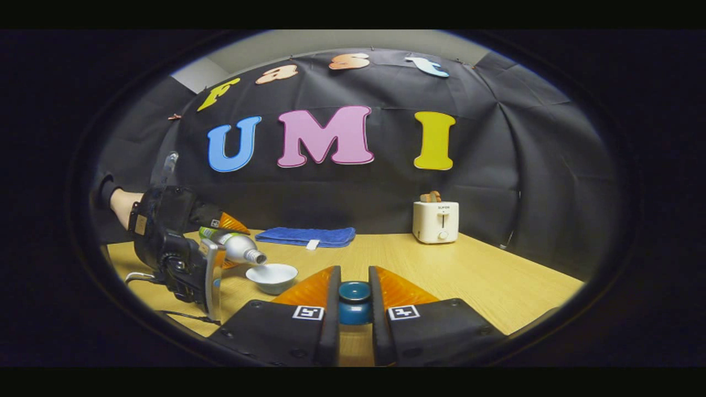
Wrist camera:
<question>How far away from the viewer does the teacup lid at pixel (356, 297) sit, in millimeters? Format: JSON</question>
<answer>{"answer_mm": 97}</answer>
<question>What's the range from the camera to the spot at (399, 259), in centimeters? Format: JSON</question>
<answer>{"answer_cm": 39.7}</answer>
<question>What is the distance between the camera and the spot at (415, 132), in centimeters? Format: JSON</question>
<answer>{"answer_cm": 54.6}</answer>
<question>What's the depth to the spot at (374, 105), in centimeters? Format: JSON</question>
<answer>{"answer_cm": 51.5}</answer>
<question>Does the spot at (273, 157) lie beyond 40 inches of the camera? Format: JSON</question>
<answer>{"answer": false}</answer>
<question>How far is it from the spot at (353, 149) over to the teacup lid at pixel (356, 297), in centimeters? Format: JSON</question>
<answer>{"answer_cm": 57.9}</answer>
